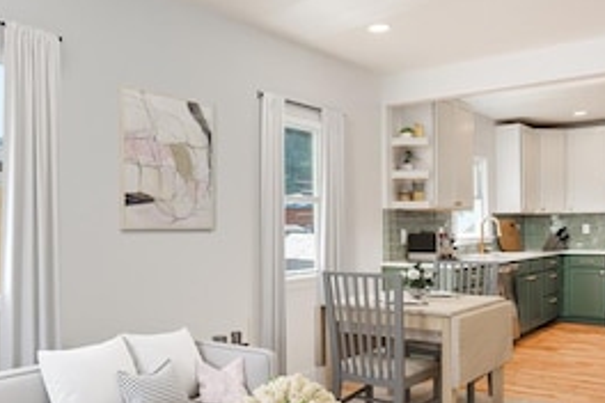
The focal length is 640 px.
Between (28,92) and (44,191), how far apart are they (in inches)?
19.0

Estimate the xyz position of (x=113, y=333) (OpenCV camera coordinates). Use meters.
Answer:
(-1.05, 0.73, 3.49)

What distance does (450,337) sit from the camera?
380 centimetres

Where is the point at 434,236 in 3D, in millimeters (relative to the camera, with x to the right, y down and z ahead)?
(1300, 360, 6302)

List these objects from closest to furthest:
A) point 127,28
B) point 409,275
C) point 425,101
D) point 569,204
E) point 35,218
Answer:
point 35,218 < point 127,28 < point 409,275 < point 425,101 < point 569,204

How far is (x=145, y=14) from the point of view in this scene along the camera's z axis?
12.4 feet

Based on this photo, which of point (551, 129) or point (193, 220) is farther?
point (551, 129)

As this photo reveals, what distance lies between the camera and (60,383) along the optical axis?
2796mm

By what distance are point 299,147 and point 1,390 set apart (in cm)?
301

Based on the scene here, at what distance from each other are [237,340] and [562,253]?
544 centimetres

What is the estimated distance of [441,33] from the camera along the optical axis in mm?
4668

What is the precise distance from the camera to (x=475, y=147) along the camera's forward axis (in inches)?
309

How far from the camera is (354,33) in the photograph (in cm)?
468

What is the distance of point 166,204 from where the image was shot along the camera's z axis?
3804mm

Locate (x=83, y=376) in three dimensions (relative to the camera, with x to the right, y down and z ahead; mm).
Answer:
(-988, 793, 2842)

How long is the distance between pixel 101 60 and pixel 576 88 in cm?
475

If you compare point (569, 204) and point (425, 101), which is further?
point (569, 204)

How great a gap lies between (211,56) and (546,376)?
12.6 feet

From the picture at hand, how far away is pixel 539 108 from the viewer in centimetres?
751

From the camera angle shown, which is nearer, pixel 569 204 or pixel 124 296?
pixel 124 296

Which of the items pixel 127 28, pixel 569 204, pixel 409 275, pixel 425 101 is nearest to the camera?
pixel 127 28

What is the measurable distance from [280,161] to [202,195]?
0.78m

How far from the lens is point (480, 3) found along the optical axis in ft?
13.3
